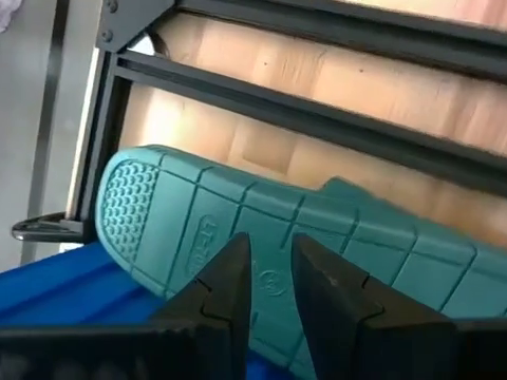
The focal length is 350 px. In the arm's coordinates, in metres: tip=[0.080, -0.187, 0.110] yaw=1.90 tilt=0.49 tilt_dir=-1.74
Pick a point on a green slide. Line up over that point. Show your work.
Green slide: pixel (259, 285)
Spot straight below the gripper: (321, 214)
Error right in the image ≈ -0.029 m
Error up in the image ≈ -0.040 m
Image right, in the arm's axes = (cos(yaw), sin(yaw)) = (cos(1.90), sin(1.90)) = (-0.323, 0.946)
Image up, in the arm's axes = (-sin(yaw), cos(yaw)) = (-0.946, -0.323)
Move = error right × image right + error up × image up = -0.029 × (-0.323, 0.946) + (-0.040) × (-0.946, -0.323) = (0.047, -0.015) m
Target = tip + move = (0.080, -0.187) + (0.047, -0.015) = (0.127, -0.202) m
Distance to move = √(0.047² + (-0.015)²) = 0.049 m
Lined up to begin with (within 0.02 m)? 0.049 ≥ 0.02, so no
